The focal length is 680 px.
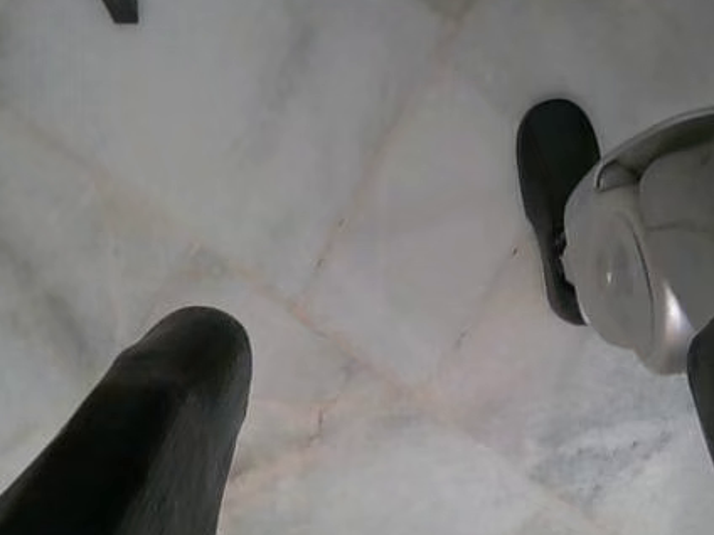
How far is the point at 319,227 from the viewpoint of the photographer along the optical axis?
0.595m

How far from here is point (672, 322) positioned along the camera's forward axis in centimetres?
22.9

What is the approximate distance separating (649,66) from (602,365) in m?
0.254

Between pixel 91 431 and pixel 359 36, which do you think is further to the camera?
pixel 359 36

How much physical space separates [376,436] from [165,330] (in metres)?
0.545

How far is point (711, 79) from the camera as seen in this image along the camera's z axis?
0.531 m

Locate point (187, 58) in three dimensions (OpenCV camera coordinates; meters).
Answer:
(-0.138, -0.173, 0.588)

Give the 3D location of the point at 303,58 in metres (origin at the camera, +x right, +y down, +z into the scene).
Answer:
(-0.042, -0.171, 0.574)

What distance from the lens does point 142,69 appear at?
59.5 centimetres

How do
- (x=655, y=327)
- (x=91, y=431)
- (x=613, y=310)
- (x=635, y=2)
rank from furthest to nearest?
1. (x=635, y=2)
2. (x=613, y=310)
3. (x=655, y=327)
4. (x=91, y=431)

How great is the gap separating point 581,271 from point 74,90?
0.467 meters

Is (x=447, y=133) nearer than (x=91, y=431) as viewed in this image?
No

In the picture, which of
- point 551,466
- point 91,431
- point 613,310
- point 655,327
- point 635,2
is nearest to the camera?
point 91,431

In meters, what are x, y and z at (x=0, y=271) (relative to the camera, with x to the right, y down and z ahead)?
(-0.327, 0.005, 0.655)

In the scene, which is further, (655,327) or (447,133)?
(447,133)

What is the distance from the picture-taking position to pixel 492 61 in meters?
0.553

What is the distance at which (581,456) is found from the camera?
1.941 feet

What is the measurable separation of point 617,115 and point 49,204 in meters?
0.497

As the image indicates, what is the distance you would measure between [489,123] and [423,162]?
6.3cm

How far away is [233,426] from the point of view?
0.322 ft

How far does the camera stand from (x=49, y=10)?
1.960 ft

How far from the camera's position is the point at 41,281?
2.129 ft

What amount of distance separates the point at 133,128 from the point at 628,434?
51.2 centimetres
